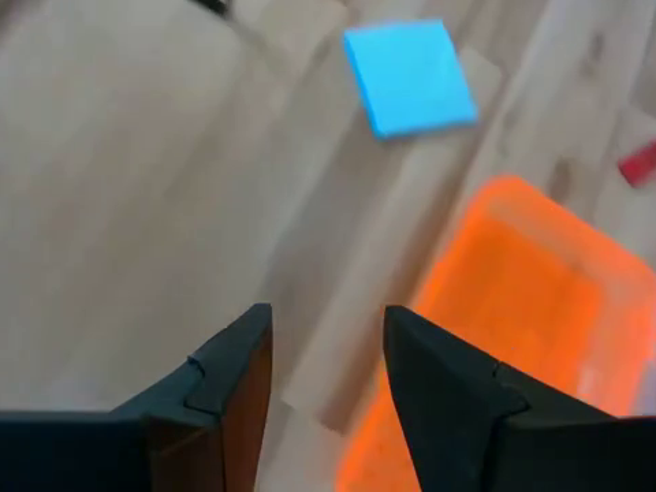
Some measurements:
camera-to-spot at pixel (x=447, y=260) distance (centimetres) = 28.6
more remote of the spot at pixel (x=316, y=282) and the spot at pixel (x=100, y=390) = spot at pixel (x=316, y=282)
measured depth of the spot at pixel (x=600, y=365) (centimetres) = 29.7
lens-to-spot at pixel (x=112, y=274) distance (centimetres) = 22.9
